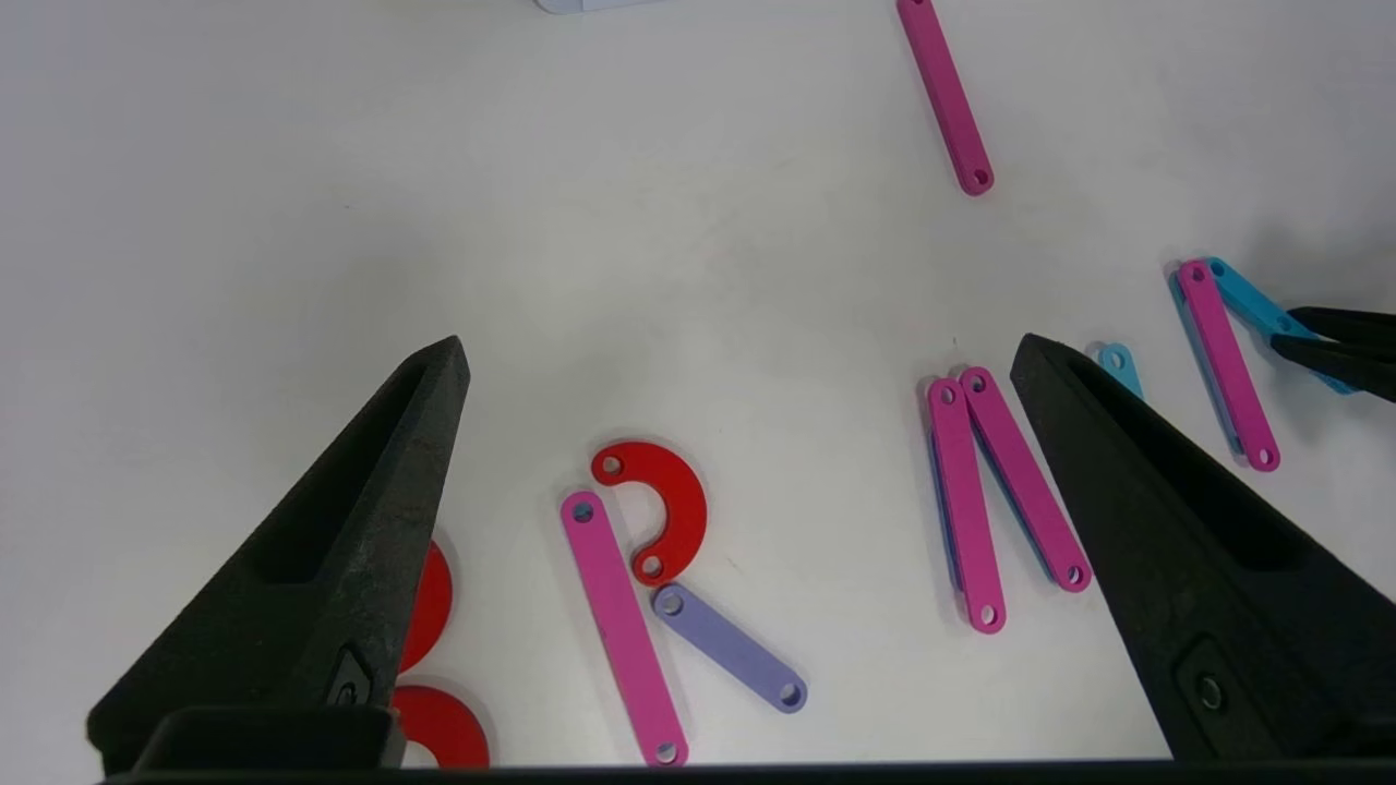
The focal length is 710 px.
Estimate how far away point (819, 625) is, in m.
0.344
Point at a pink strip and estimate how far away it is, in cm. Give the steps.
Location: (1194, 276)
Endpoints: (1189, 263), (1267, 471)
Size in pixels = √((1267 - 1189)² + (471 - 263)²) = 222 px
Actual size ≈ 12.9 cm
Distance = focal length × actual size / size in pixels = 710 × 12.9 / 222 = 41.3 cm
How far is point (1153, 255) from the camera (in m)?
0.425
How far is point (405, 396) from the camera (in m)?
0.108
